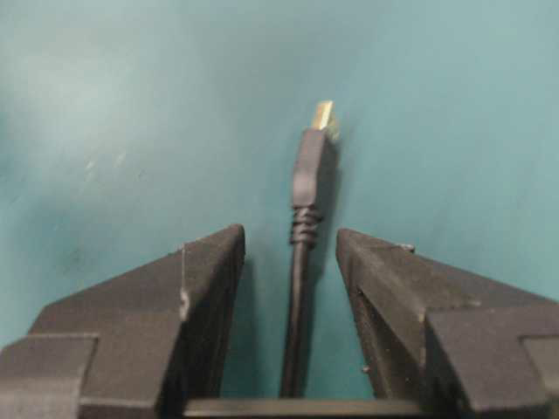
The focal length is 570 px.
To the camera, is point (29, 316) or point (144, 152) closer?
point (29, 316)

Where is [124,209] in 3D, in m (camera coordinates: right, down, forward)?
(-0.044, -0.002, 0.163)

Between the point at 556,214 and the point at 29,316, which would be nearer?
the point at 29,316

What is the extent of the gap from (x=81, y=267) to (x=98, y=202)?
0.020 meters

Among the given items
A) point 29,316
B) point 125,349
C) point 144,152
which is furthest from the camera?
point 144,152

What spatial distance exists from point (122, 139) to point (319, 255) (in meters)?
0.070

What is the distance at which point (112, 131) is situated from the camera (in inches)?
6.88

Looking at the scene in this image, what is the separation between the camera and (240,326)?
0.510ft

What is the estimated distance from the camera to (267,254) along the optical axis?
16.8 centimetres

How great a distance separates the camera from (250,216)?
166 millimetres

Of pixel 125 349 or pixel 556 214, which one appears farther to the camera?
pixel 556 214

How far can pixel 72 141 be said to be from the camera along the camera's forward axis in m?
0.172

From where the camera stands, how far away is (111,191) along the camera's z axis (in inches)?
6.51

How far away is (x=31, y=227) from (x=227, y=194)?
5.6 cm

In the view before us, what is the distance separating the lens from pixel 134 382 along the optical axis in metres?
0.067

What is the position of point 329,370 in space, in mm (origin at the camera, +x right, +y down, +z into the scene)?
(14, 41, 151)

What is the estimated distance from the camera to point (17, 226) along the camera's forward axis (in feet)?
0.519

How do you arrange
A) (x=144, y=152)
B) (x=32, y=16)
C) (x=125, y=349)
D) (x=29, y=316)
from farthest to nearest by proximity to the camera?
(x=32, y=16)
(x=144, y=152)
(x=29, y=316)
(x=125, y=349)

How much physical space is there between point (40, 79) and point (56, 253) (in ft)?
0.201

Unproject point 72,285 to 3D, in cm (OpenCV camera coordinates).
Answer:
(-5.4, 1.8, 15.2)

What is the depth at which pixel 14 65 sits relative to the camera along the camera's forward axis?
0.600ft

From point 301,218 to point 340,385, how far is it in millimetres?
45

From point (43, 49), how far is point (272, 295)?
0.111 metres
